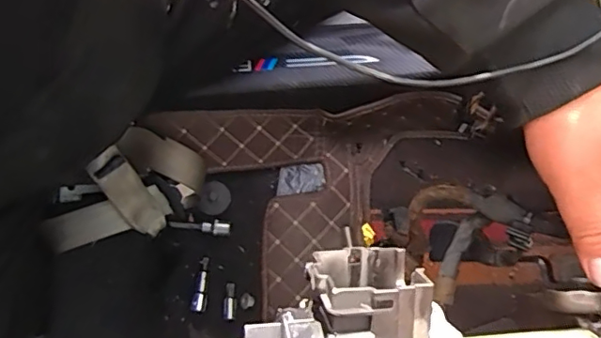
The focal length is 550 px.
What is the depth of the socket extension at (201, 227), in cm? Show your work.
Endpoints: (167, 222), (230, 230)
True span ~ 8.6 cm
Span in the image = sqrt((230 - 167)**2 + (230 - 222)**2) = 64 px
Depth = focal length * true span / span in the image = 550 * 8.6 / 64 = 73.9 cm
